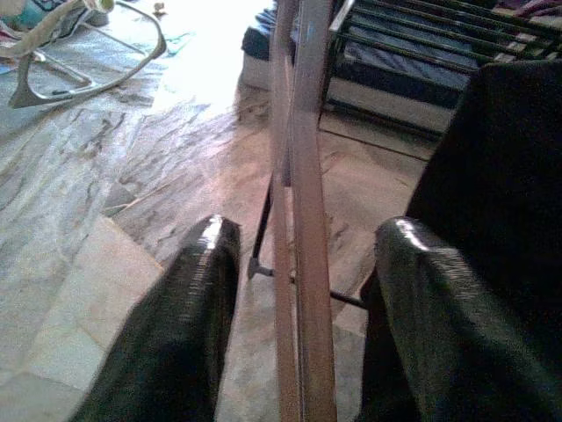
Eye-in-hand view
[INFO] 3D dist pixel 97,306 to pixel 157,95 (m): 0.780
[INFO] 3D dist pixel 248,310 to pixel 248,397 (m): 0.175
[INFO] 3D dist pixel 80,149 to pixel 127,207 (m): 0.274
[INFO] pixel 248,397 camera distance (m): 0.682
